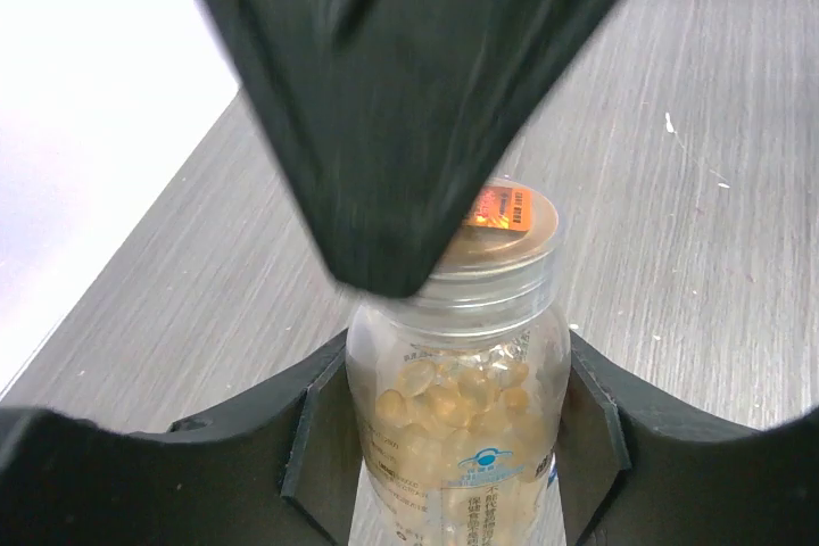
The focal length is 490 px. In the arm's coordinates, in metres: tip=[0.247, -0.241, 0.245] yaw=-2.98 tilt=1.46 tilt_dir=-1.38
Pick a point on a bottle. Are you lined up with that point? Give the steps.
Bottle: at (457, 352)
Spot straight below the gripper: (542, 481)
Error right in the image ≈ 0.014 m (measured in the arm's xy plane; from this camera angle, the point appears left of the landing spot)
Error up in the image ≈ -0.031 m (measured in the arm's xy plane; from this camera angle, the point appears above the landing spot)
Image right, in the arm's axes = (cos(yaw), sin(yaw)) = (cos(-2.98), sin(-2.98)) = (-0.987, -0.161)
Image up, in the arm's axes = (-sin(yaw), cos(yaw)) = (0.161, -0.987)
Move = error right * image right + error up * image up = 0.014 * (-0.987, -0.161) + (-0.031) * (0.161, -0.987) = (-0.019, 0.028) m
Goal = tip + move = (0.247, -0.241) + (-0.019, 0.028) = (0.228, -0.213) m
Distance to move = sqrt((-0.019)^2 + 0.028^2) = 0.034 m
Lined up (within 0.02 m)? 0.034 >= 0.02, so no
